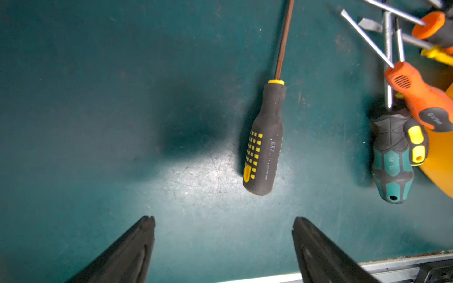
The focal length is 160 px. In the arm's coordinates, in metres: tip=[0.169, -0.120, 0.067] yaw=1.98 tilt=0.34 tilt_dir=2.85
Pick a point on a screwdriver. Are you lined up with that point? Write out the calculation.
Screwdriver: at (266, 132)
Going straight down, the gripper lands at: (210, 180)
Gap right in the image ~ 0.044 m
Gap up in the image ~ 0.046 m
Image right, in the arm's axes = (cos(yaw), sin(yaw)) = (cos(1.98), sin(1.98)) = (-0.398, 0.917)
Image up, in the arm's axes = (-sin(yaw), cos(yaw)) = (-0.917, -0.398)
Move = gap right * image right + gap up * image up = 0.044 * (-0.398, 0.917) + 0.046 * (-0.917, -0.398) = (-0.060, 0.022) m
Target = tip + move = (0.169, -0.120) + (-0.060, 0.022) = (0.109, -0.098) m
Length of the move = sqrt((-0.060)**2 + 0.022**2) = 0.064 m
Lined up (within 0.02 m)? 0.064 >= 0.02, so no
